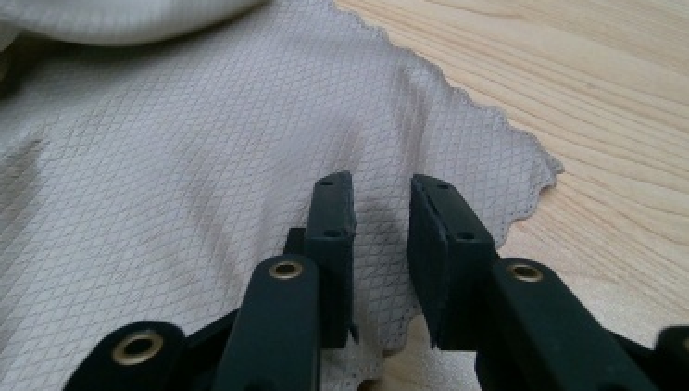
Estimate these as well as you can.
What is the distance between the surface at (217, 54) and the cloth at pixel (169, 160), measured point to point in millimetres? 58 millimeters.
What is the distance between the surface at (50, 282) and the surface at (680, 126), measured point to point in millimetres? 193 millimeters.
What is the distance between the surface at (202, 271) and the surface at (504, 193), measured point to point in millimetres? 88 millimeters.
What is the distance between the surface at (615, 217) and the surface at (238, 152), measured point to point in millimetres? 115 millimeters.
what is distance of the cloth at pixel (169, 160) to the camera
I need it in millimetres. 105 millimeters.
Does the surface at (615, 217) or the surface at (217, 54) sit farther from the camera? The surface at (217, 54).
